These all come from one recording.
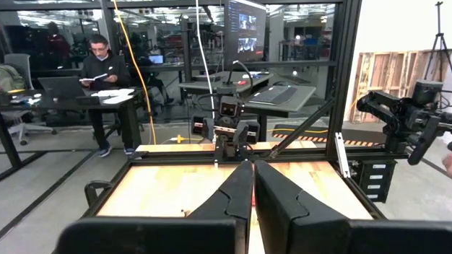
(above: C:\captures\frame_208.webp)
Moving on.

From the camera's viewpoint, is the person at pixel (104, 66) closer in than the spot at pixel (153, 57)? Yes.
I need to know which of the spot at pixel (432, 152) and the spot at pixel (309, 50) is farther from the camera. The spot at pixel (309, 50).
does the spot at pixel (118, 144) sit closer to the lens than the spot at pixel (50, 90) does No.
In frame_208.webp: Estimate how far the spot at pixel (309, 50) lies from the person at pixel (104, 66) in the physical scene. 2.80 m.
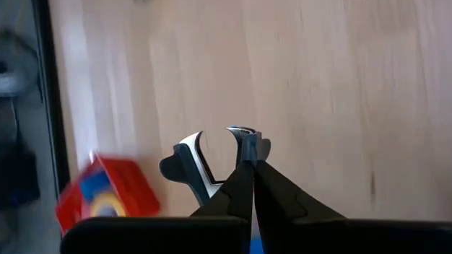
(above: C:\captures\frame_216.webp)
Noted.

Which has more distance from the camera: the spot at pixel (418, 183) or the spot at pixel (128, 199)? The spot at pixel (128, 199).
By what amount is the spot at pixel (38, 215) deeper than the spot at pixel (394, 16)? 1.50 m.
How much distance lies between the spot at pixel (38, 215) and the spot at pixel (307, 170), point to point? 2.14 m.
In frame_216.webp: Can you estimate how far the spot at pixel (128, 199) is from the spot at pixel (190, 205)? 0.08 m.
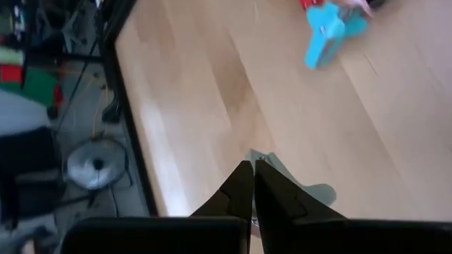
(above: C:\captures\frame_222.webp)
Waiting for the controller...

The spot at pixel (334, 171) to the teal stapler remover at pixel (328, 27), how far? 0.12 m.
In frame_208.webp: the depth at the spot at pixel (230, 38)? 1.33 m.
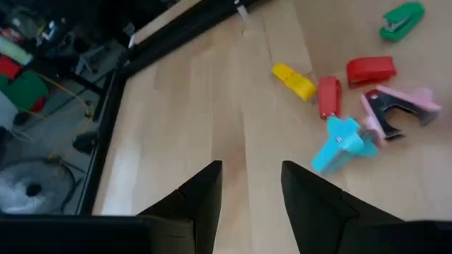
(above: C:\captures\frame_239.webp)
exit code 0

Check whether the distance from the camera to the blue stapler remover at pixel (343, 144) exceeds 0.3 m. No.
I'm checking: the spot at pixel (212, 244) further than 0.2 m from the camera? No.
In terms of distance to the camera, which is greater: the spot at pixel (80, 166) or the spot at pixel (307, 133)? The spot at pixel (80, 166).
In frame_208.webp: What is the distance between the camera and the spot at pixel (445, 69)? 3.18 m.
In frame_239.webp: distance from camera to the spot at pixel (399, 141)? 0.19 m.
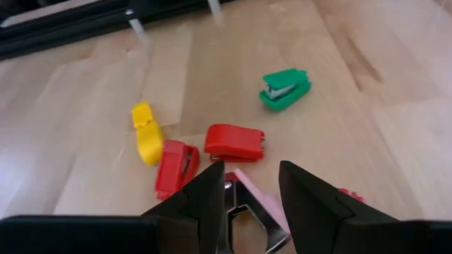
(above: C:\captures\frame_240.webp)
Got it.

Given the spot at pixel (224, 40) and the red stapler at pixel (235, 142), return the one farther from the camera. The spot at pixel (224, 40).
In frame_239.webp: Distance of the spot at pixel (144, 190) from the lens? 0.34 m.
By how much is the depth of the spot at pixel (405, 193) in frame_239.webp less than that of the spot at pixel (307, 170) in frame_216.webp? 0.06 m.
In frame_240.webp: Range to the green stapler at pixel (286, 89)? 0.17 m.
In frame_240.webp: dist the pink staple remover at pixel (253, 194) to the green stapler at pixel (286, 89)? 0.08 m.
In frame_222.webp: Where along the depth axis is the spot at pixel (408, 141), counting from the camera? 0.17 m.
